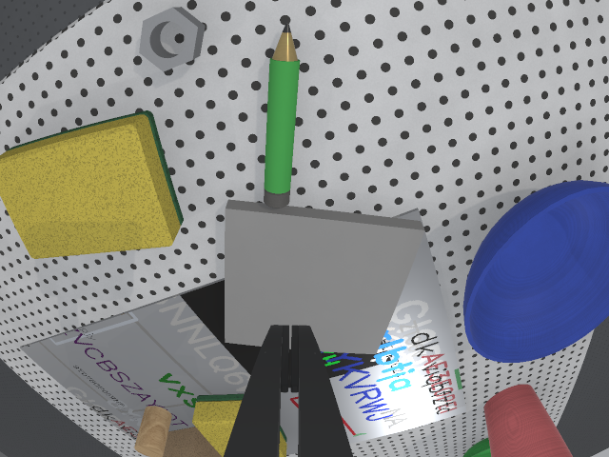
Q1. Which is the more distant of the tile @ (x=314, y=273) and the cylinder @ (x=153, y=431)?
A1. The cylinder.

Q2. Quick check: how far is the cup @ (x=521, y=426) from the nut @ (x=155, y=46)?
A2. 39.9cm.

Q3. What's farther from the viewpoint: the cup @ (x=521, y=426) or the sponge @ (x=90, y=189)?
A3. The cup.

